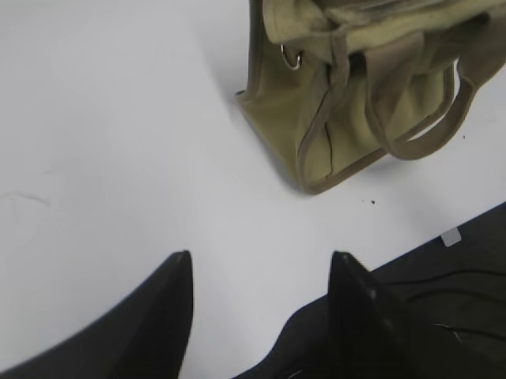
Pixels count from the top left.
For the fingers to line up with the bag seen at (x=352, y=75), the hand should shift 6 cm right.
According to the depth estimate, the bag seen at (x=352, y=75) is 26 cm from the camera.
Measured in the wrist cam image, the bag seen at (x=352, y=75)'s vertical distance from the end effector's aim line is 5 cm up.
